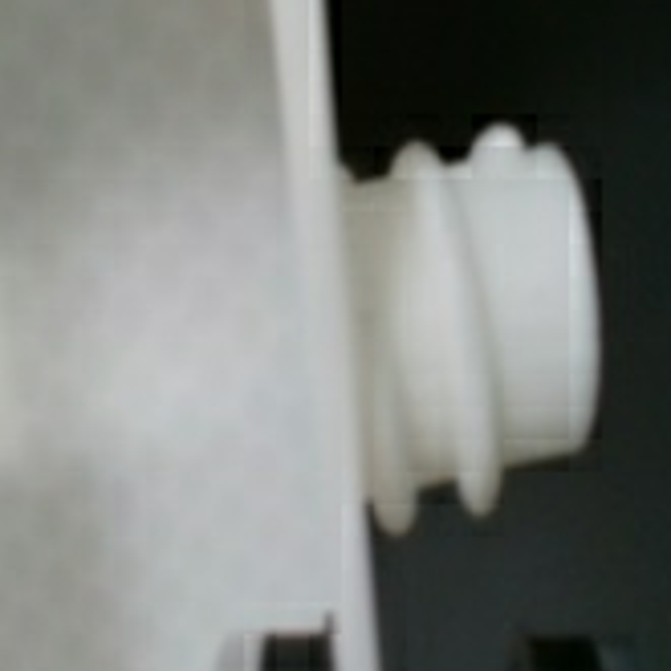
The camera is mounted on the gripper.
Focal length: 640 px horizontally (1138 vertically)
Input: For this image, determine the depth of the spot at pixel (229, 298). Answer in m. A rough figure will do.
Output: 0.10 metres
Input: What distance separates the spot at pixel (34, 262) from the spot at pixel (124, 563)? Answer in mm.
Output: 29 millimetres
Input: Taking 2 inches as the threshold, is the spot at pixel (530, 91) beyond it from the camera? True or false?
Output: true
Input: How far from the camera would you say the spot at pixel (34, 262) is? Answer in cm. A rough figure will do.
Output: 10 centimetres
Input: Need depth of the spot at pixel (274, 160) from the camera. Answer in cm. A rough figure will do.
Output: 10 centimetres
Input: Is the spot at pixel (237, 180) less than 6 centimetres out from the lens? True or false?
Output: false
